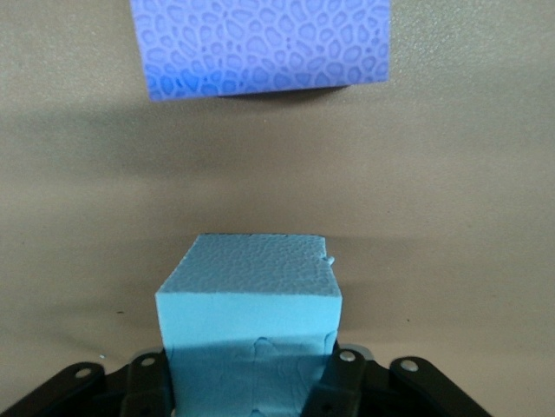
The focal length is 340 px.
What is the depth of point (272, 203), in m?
0.154
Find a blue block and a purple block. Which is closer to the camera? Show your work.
Blue block: at (251, 295), depth ≈ 10.4 cm
Purple block: at (261, 47), depth ≈ 7.6 cm
Compare the depths: 7.6 < 10.4
Closer: purple block
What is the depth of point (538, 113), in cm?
13.5
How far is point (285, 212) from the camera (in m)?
0.155
